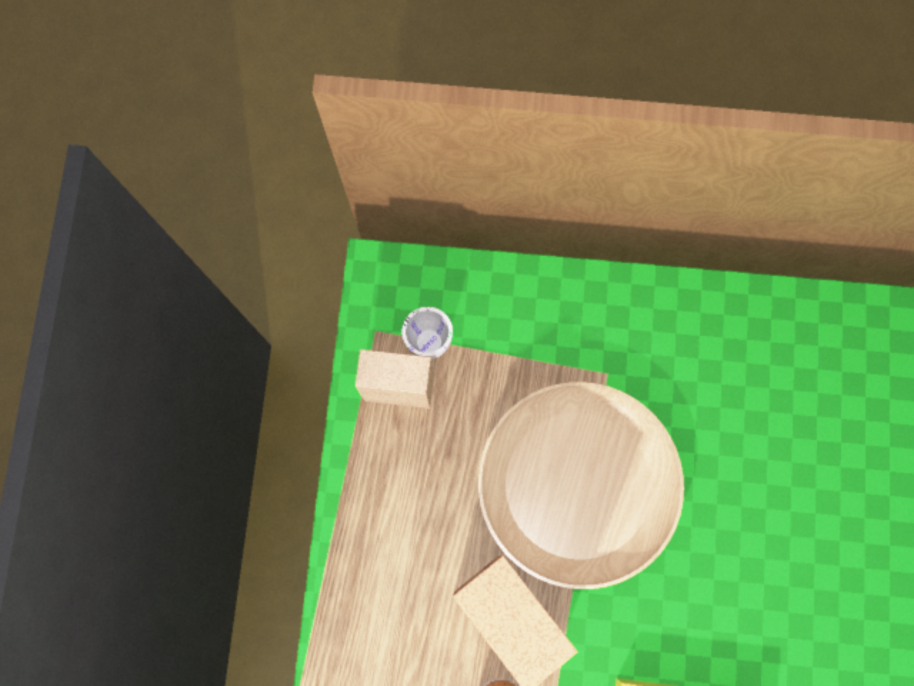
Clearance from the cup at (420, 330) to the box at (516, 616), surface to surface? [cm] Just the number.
25
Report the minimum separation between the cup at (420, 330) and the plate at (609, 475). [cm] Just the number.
11
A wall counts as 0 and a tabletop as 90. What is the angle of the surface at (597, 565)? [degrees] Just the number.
56
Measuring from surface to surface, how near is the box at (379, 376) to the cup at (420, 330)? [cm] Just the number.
1
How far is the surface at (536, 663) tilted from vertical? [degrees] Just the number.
90
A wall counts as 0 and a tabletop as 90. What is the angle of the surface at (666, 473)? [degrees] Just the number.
49
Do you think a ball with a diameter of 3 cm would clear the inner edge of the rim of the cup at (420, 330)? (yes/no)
Yes.
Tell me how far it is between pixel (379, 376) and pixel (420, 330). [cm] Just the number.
14
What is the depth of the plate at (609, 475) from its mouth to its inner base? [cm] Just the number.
3
